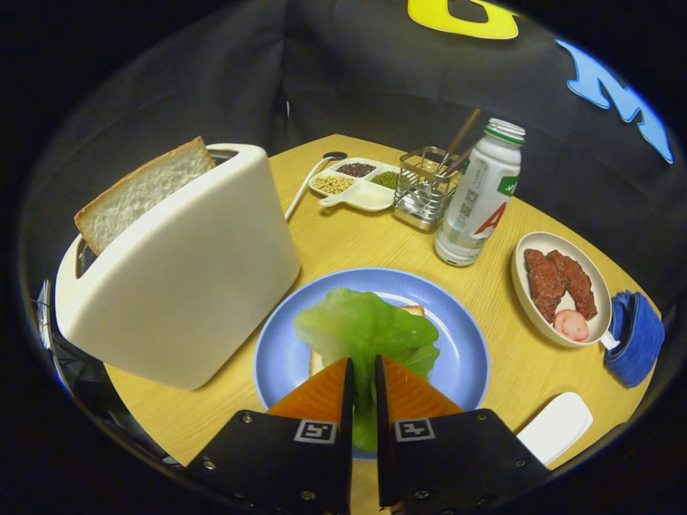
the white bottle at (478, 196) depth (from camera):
0.198 m
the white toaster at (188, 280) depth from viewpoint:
0.133 m
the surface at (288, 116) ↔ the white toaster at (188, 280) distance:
0.891 m
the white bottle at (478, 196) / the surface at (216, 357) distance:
0.315 m
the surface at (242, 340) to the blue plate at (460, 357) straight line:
0.219 m
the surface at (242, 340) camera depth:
0.212 m
